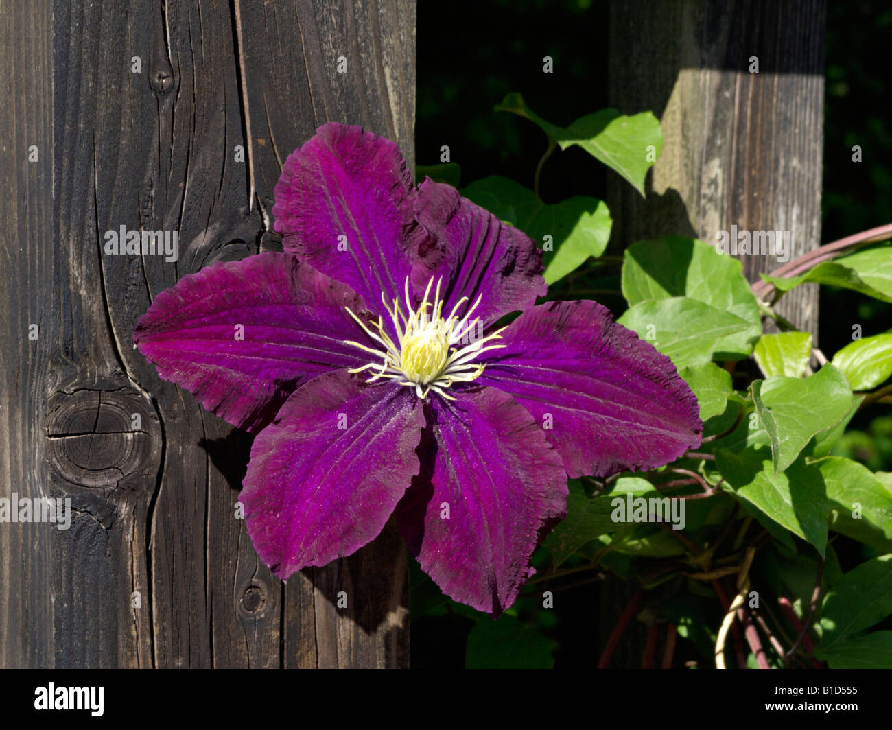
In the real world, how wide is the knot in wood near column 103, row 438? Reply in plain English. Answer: I'd put it at 2.9 cm.
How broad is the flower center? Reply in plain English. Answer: Approximately 4.0 cm.
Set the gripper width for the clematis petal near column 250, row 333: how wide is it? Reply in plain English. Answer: Just about 4.0 cm.
